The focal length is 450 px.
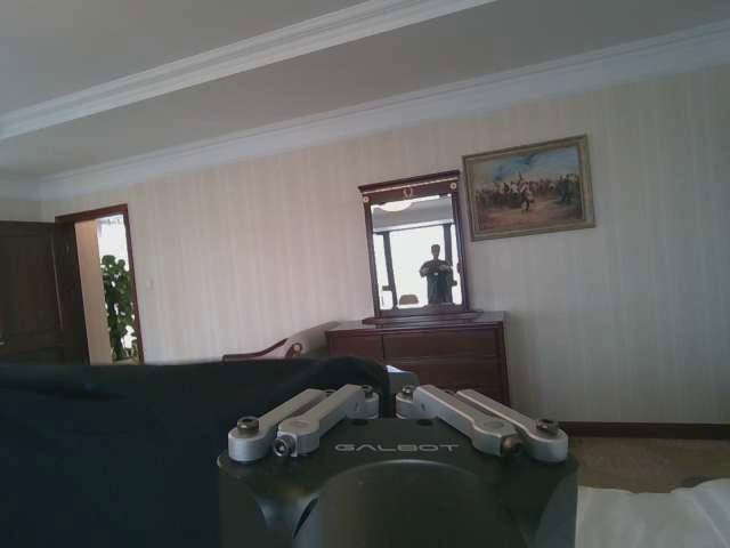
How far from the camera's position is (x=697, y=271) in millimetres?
2672

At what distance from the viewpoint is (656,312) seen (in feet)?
9.04

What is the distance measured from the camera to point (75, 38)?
2.32 meters

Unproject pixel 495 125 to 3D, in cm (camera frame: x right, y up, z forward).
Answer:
(91.5, 103.1, 301.0)

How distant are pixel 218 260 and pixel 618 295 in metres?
3.02

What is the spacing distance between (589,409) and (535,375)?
389mm

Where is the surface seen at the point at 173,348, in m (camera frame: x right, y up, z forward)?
(-1.672, -0.639, 4.005)

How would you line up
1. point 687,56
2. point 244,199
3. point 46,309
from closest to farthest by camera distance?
1. point 687,56
2. point 244,199
3. point 46,309

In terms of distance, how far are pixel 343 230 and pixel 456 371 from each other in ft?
4.46

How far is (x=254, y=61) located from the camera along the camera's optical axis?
2.52 meters

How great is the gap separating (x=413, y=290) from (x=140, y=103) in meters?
2.20

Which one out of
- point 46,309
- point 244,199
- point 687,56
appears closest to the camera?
point 687,56

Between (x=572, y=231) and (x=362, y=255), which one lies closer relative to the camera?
(x=572, y=231)

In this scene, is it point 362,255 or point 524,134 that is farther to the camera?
point 362,255

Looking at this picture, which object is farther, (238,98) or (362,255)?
(362,255)

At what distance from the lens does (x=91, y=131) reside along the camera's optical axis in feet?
10.70

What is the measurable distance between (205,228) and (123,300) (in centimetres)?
151.8

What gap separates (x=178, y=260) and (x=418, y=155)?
226.7 cm

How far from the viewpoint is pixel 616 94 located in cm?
276.5

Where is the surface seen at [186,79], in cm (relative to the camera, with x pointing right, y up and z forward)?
(-104.5, 119.5, 267.6)

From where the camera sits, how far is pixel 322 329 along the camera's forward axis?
3.02 m

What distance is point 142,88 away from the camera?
2788 mm

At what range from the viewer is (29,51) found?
7.885 feet
